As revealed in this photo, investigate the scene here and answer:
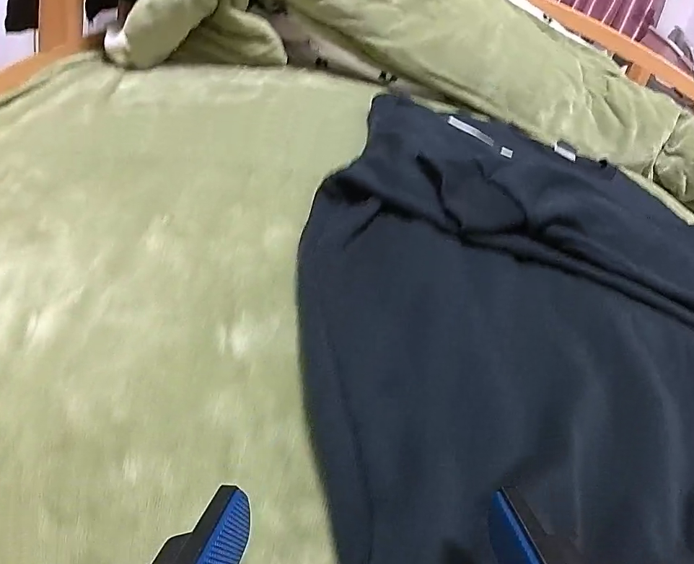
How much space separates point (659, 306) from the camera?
0.991ft

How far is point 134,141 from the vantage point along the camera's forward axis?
363 mm

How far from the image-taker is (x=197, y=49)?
24.05 inches

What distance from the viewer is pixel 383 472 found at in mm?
145

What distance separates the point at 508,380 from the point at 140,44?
65.1cm

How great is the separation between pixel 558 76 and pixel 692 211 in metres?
0.33

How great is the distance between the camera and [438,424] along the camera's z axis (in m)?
0.17

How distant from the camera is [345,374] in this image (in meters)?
0.18

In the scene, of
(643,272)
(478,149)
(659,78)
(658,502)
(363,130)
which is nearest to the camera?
(658,502)

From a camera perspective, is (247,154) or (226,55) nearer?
(247,154)

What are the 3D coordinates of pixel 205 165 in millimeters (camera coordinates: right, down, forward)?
(-111, -96, 335)

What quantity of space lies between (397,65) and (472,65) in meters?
0.11

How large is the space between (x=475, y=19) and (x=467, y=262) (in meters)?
0.56

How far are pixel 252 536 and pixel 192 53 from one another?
2.299 ft

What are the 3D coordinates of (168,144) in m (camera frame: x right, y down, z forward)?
(-0.156, -0.128, 0.362)

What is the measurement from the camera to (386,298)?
224 mm

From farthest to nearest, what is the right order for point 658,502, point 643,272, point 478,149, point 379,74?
point 379,74
point 478,149
point 643,272
point 658,502

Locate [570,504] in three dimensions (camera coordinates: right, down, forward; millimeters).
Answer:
(92, 86, 147)

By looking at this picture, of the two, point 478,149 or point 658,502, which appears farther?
point 478,149

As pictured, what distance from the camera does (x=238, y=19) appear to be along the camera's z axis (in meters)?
0.57

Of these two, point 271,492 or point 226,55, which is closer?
point 271,492

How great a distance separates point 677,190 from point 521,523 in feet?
2.60

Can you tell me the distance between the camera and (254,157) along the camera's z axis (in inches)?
14.01
